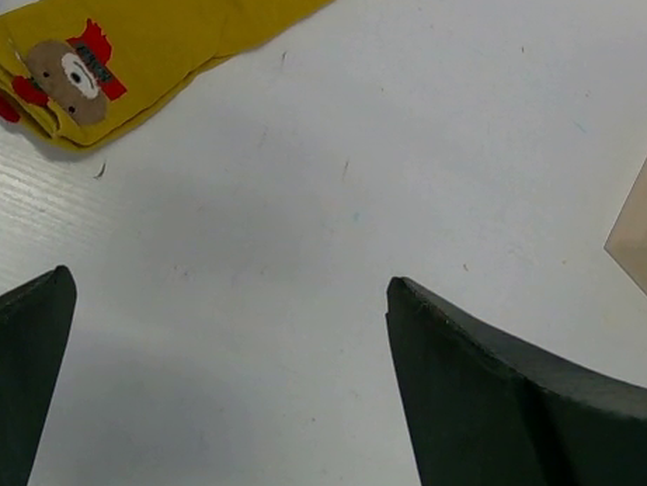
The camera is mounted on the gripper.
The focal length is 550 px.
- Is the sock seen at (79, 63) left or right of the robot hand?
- Left, judging by the image.
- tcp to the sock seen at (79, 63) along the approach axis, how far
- Estimated 0.185m.
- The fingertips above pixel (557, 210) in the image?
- No.
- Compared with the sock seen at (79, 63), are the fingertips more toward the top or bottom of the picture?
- The fingertips are nearer the bottom of the picture than the sock seen at (79, 63).
